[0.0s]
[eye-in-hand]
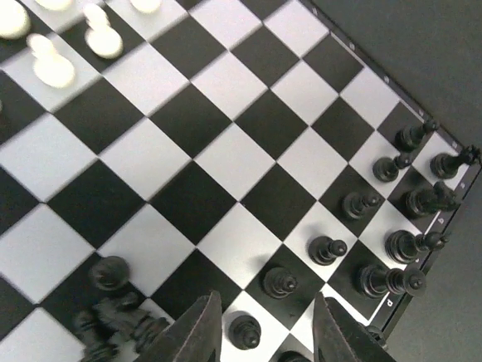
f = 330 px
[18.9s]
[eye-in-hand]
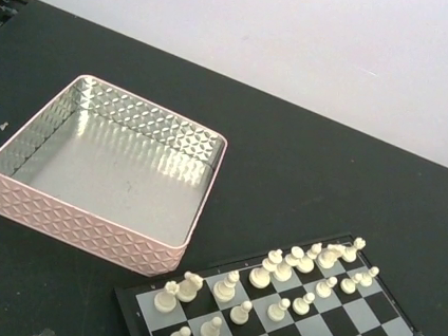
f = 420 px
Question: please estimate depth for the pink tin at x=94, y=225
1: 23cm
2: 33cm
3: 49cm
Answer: 2: 33cm

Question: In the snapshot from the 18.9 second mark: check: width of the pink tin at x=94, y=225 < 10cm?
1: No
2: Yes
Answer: 1: No

